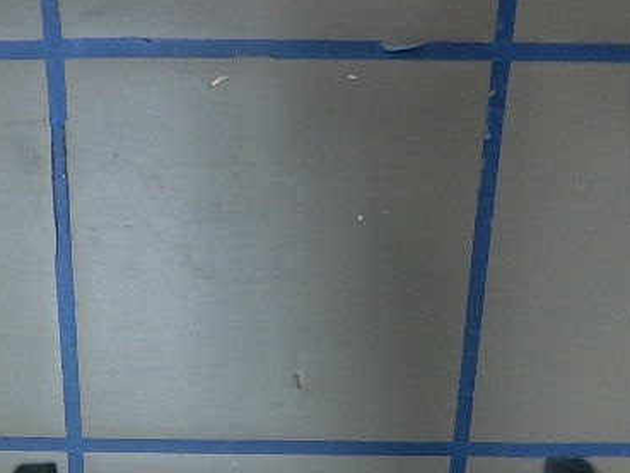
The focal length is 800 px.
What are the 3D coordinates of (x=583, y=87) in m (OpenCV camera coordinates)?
(0.143, -0.079, 0.449)

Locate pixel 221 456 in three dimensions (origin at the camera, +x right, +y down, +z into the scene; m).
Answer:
(-0.058, 0.137, 0.488)

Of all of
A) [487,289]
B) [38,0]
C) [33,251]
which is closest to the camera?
[38,0]

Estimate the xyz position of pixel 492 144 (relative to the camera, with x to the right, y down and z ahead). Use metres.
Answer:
(0.097, -0.050, 0.453)

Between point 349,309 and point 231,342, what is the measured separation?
0.07 meters

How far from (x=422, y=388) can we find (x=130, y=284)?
186 millimetres

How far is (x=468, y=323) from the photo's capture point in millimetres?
479

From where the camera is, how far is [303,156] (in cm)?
44.5

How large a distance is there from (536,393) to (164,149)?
0.27m

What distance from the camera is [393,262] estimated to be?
465 millimetres

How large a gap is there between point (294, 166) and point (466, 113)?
97 millimetres

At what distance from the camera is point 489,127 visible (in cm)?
45.0

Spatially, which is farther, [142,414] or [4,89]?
[142,414]

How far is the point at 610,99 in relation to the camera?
1.483 feet

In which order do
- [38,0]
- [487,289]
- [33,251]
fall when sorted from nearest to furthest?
1. [38,0]
2. [33,251]
3. [487,289]

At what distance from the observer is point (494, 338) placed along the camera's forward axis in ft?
1.58

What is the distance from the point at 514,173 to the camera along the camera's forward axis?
458mm

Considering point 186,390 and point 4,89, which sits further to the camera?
point 186,390

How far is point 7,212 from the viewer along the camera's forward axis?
17.28 inches

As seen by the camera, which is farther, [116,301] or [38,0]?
[116,301]

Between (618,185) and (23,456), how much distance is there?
0.39 metres

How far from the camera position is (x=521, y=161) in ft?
1.50

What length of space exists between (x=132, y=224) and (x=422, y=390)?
0.656ft
